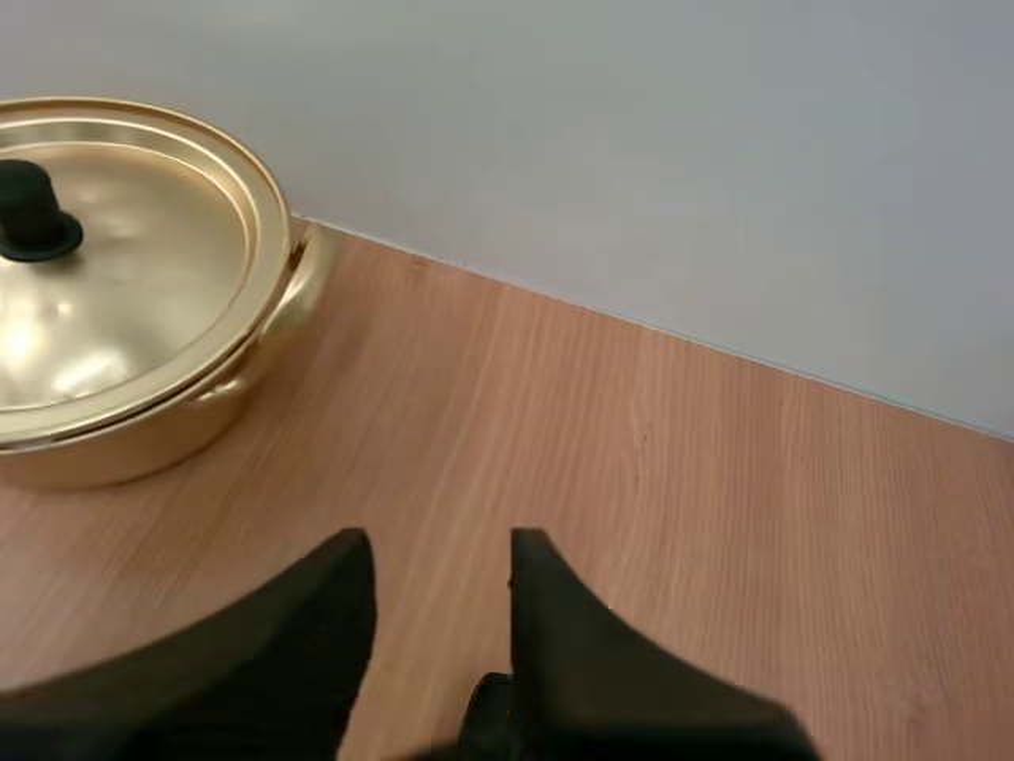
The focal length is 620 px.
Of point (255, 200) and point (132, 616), point (132, 616) is lower.
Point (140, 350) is 3 in above the work surface.
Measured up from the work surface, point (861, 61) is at 6 in.
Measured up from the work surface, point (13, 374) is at 3 in.
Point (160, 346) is 3 in above the work surface.
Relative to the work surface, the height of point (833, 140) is 5 in.
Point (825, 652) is 0 in above the work surface.
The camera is 10 in above the work surface.
